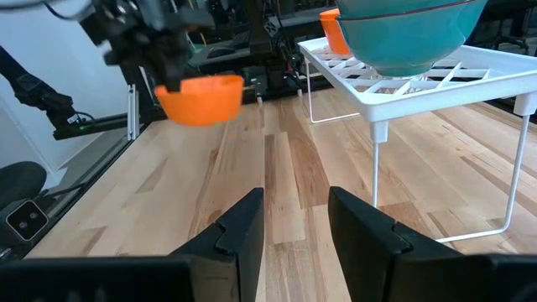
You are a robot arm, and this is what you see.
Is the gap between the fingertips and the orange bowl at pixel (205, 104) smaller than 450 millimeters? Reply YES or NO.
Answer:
YES
